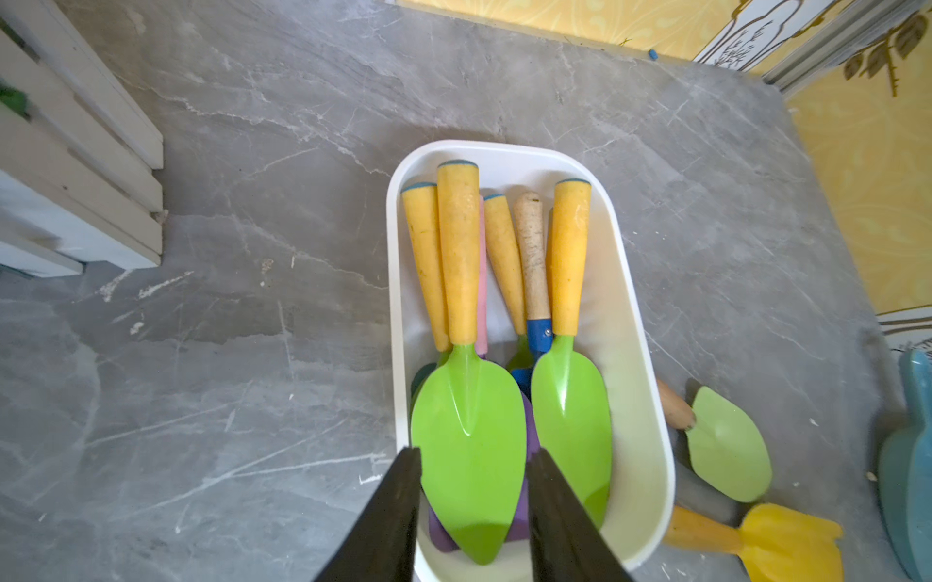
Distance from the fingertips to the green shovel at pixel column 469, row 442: one hundred eleven millimetres.
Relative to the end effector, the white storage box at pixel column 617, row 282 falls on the right.
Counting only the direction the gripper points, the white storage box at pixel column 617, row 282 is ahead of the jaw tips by one hundred forty-six millimetres.
